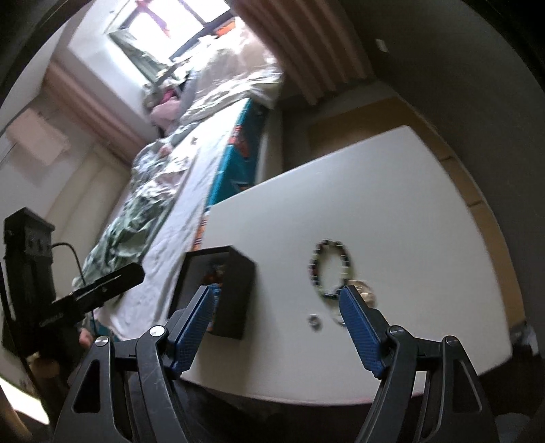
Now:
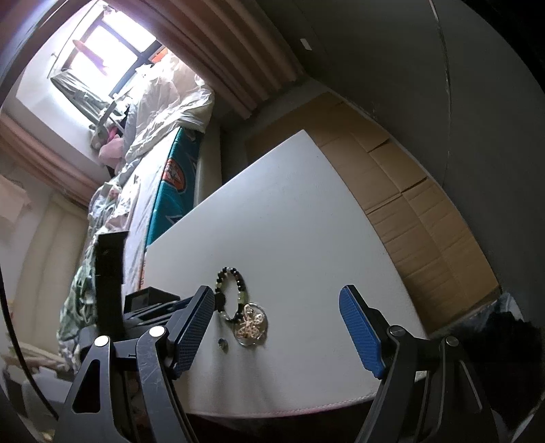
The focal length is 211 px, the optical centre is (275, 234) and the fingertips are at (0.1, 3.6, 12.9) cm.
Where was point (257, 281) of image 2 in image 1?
[366, 258]
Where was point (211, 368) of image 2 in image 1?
[290, 347]
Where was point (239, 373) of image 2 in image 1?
[330, 355]
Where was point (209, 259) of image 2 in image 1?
[299, 228]
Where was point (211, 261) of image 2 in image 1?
[302, 231]
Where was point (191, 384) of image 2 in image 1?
[255, 365]
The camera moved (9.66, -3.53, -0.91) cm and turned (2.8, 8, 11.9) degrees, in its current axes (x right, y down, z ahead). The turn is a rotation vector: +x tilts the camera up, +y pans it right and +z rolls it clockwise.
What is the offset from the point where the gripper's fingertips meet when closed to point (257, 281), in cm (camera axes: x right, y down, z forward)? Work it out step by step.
Match in image 1: (366, 258)
Lens distortion: too large to triangulate
Depth by eye: about 24.2 cm
Right of the camera = (x - centre x) * depth / focal length = (257 - 275) * 24.2 / 211 = -2.1 cm
Down from the camera = (y - centre y) * depth / focal length = (281 - 234) * 24.2 / 211 = 5.4 cm
From the fingertips = (right, down, depth) - fingertips = (-2.1, 5.4, 24.2) - (0.1, 3.6, 12.9) = (-2.2, 1.8, 11.3) cm
Is that point where the fingertips would close? no
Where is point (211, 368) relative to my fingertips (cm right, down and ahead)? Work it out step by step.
Match in image 1: (290, 347)
Lens distortion: too large to triangulate
Depth by eye: about 21.9 cm
Right of the camera: about -8.1 cm
Down from the camera: about 17.0 cm
From the fingertips = (right, down, depth) - fingertips = (-8.1, 17.0, 21.9) - (0.1, 3.6, 12.9) = (-8.2, 13.4, 9.0) cm
Is that point where the fingertips would close? no
